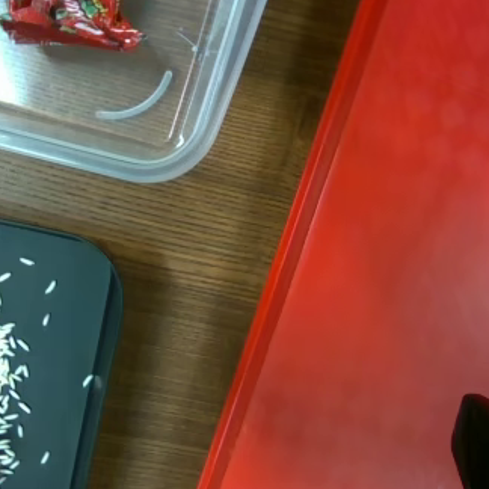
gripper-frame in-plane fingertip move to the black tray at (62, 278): 7.3 cm left, then 4.1 cm down.
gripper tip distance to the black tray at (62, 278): 15.1 cm.
